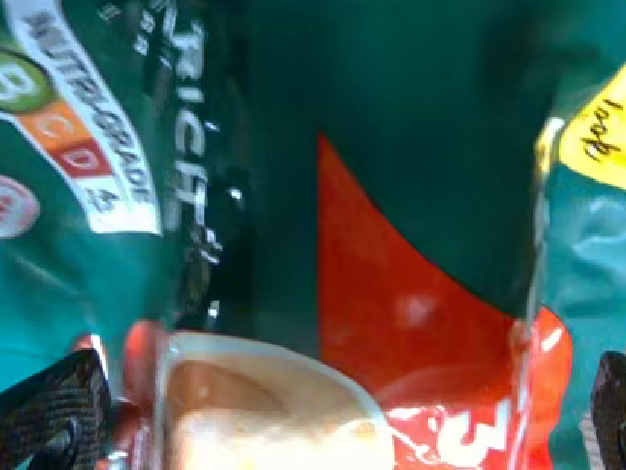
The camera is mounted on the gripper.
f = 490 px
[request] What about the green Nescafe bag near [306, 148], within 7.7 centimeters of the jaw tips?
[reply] Yes.
